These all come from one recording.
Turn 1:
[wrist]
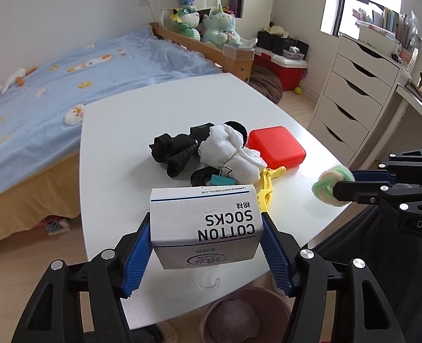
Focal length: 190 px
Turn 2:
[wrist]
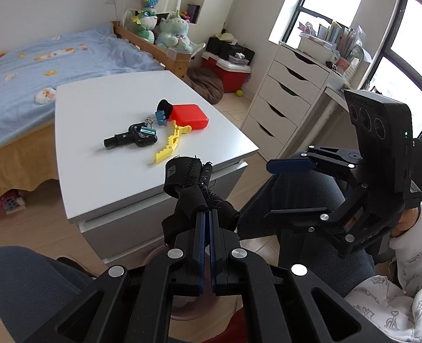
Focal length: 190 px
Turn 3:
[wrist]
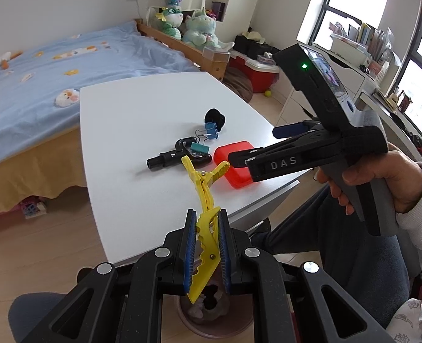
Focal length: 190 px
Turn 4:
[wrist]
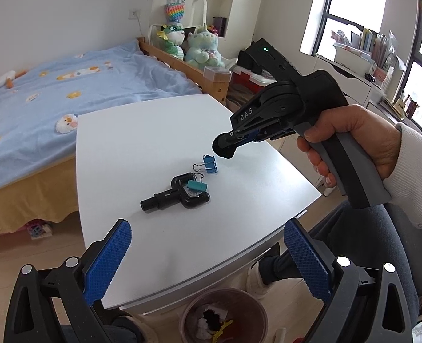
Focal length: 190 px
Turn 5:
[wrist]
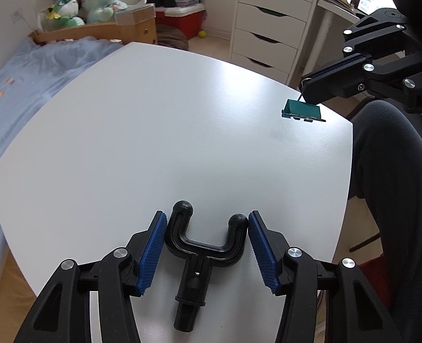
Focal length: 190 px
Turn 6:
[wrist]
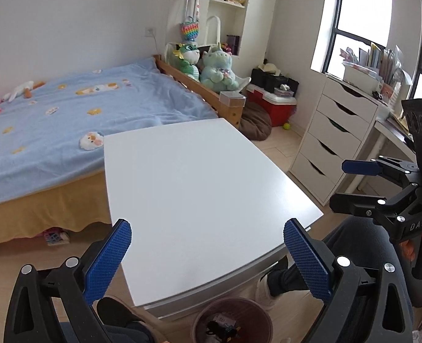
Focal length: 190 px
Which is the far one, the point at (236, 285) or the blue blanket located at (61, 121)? the blue blanket located at (61, 121)
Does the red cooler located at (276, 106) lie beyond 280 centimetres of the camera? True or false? false
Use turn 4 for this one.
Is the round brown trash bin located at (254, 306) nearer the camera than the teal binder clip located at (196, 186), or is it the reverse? the teal binder clip
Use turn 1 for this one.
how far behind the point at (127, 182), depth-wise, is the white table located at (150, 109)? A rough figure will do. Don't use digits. ten centimetres
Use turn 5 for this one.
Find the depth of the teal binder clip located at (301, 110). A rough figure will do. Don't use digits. eleven centimetres
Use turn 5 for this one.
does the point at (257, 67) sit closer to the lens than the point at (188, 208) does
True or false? false
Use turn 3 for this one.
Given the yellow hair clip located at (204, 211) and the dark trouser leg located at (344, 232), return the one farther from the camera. the dark trouser leg
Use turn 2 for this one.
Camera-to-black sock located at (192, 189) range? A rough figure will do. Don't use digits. fourteen centimetres
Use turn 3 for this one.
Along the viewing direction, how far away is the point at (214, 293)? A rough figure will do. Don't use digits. fifty-one centimetres
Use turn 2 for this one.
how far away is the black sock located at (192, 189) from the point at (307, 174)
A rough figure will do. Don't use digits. twenty-eight centimetres
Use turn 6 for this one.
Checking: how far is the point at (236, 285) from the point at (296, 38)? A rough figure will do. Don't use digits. one hundred ninety-four centimetres
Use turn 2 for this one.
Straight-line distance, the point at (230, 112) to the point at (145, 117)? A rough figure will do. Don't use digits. one hundred twenty-six centimetres
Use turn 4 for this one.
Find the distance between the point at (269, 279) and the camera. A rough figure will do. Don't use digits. fifty-two centimetres
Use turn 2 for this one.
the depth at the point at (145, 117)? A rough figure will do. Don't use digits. thirty-three centimetres
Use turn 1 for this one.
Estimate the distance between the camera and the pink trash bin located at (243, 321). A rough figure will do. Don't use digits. forty-three centimetres
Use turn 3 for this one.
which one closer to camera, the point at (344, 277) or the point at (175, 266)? the point at (175, 266)
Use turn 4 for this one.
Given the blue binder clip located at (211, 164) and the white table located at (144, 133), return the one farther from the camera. the white table
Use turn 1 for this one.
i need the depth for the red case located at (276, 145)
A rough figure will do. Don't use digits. twenty-two centimetres
